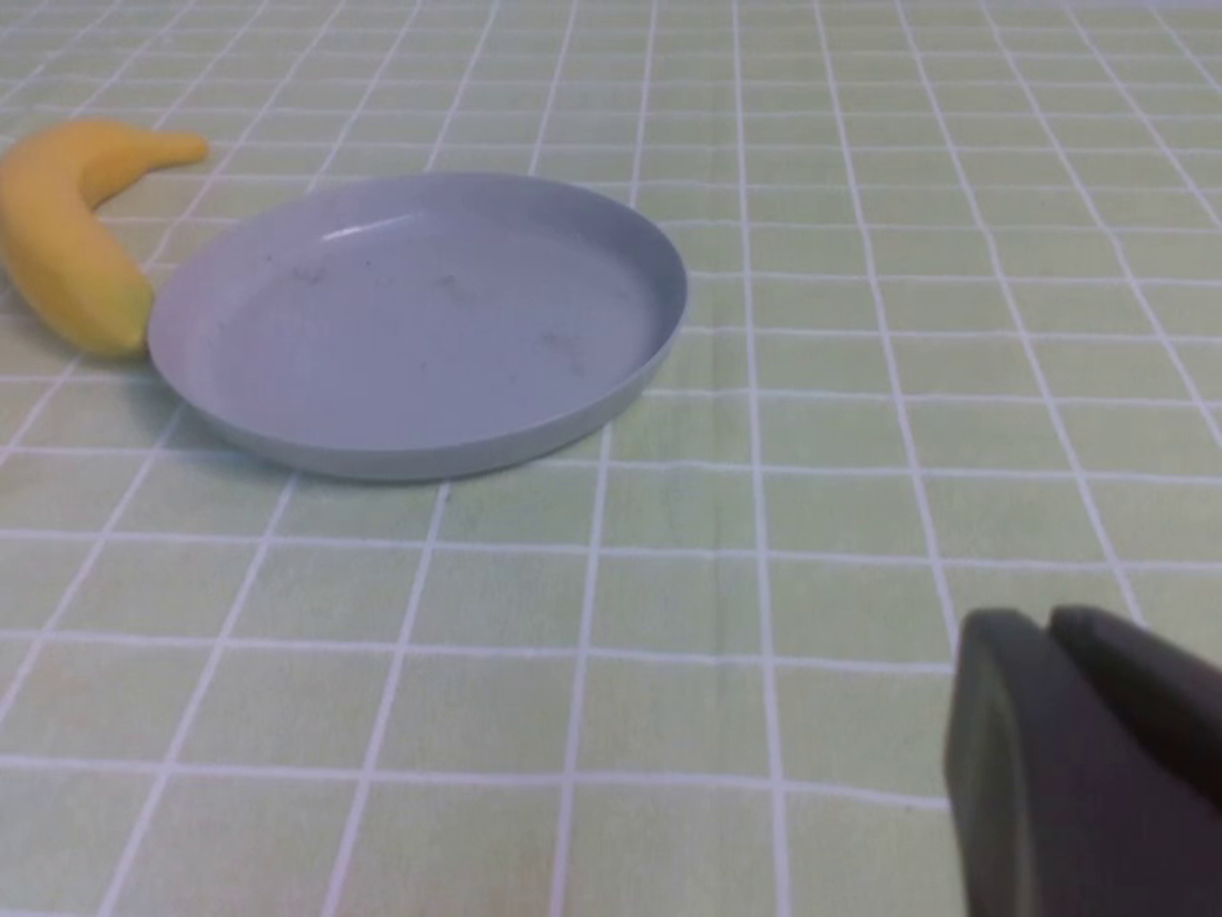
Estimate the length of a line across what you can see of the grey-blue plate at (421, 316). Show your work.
Actual size ~ 18.4 cm
Opposite edges: (149, 327), (678, 327)
Size in the image = 678 - 149 = 529 px
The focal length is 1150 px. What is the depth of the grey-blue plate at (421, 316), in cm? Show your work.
Distance = focal length * actual size / size in the image = 1150 * 18.4 / 529 = 40.0 cm
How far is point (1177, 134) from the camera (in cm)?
55.7
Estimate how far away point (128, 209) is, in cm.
51.1
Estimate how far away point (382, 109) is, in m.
0.593
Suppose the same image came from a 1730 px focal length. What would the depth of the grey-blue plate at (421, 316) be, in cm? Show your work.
Distance = focal length * actual size / size in the image = 1730 * 18.4 / 529 = 60.2 cm
